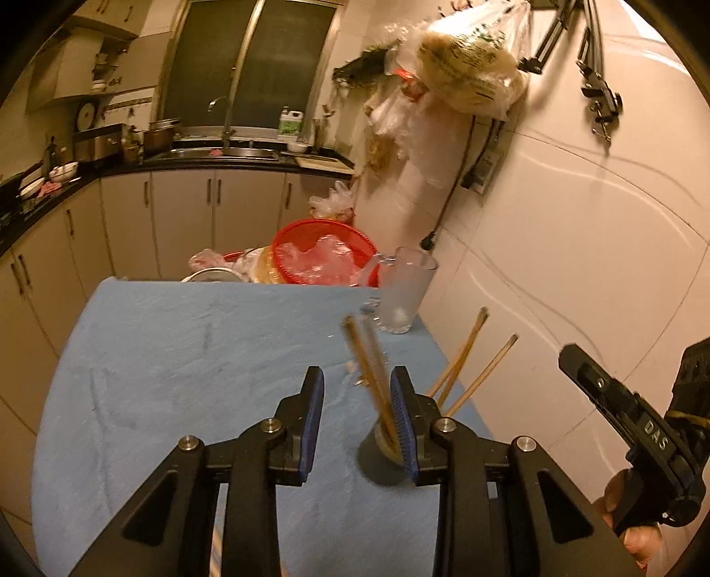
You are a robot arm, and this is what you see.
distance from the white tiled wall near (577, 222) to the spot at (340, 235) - 29.5in
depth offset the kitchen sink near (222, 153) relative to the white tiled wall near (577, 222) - 33.4in
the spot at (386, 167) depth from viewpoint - 37.1in
